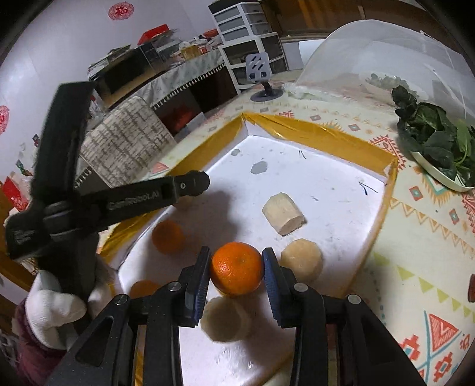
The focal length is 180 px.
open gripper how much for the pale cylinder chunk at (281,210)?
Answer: 2.9 cm.
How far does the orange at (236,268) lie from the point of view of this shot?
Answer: 10.2 cm.
